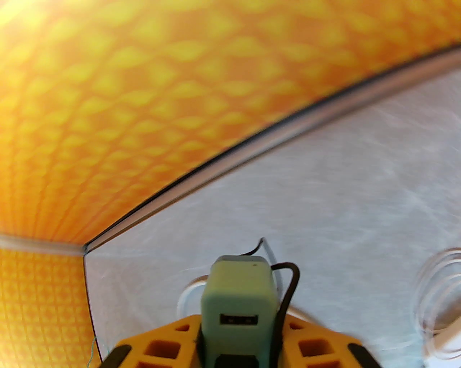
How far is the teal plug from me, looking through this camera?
2.7 inches
